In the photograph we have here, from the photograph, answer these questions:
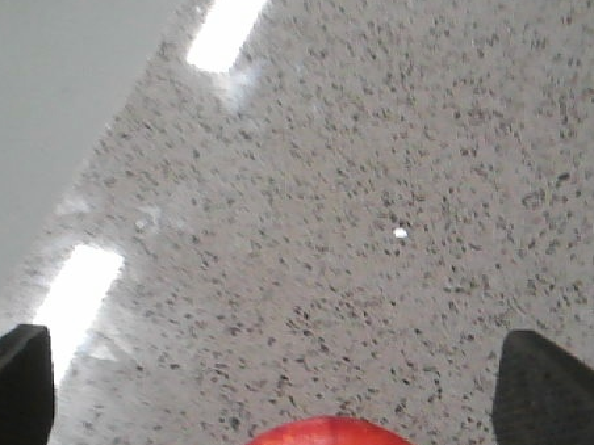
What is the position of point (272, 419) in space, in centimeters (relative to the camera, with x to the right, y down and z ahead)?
(-0.8, 6.5, 21.5)

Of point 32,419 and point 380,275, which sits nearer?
point 32,419

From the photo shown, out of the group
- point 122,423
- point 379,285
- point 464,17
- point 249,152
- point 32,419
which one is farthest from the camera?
point 464,17

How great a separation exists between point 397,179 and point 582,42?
0.11 meters

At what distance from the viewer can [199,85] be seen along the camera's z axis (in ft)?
0.93

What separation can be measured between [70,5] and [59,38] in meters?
0.10

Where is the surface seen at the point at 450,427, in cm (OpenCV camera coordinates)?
(4.9, 6.6, 21.3)

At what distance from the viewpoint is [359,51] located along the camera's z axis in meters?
0.29

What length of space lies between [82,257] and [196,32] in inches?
4.72

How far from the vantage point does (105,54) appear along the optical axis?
55.74 inches

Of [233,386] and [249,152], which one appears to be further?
[249,152]

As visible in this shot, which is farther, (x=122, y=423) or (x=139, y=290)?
(x=139, y=290)

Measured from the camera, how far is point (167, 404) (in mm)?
218

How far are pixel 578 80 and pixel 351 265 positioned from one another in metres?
0.13

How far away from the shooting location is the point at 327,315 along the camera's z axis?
9.13 inches

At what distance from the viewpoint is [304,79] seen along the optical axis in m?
0.28

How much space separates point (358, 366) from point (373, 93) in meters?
0.12

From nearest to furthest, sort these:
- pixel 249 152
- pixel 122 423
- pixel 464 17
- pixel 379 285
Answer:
pixel 122 423, pixel 379 285, pixel 249 152, pixel 464 17

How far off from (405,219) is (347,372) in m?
0.06

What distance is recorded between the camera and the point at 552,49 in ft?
0.94

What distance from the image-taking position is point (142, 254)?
0.24 meters

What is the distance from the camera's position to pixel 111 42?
1.43 metres

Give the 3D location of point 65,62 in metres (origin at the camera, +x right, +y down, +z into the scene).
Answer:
(-0.508, -0.352, 1.409)
